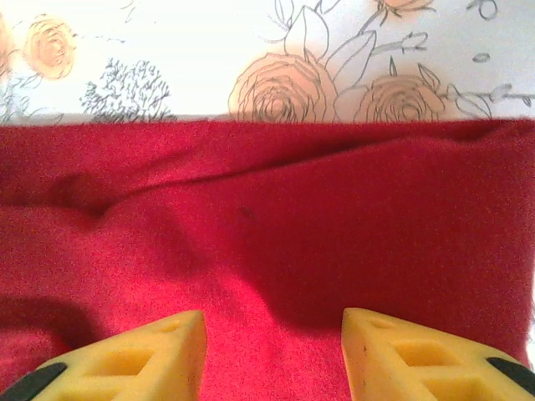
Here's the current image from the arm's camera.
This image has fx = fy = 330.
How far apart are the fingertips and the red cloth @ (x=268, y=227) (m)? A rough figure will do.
~0.03 m
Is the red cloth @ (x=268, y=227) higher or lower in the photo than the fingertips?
higher
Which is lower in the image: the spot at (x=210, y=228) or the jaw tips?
the jaw tips
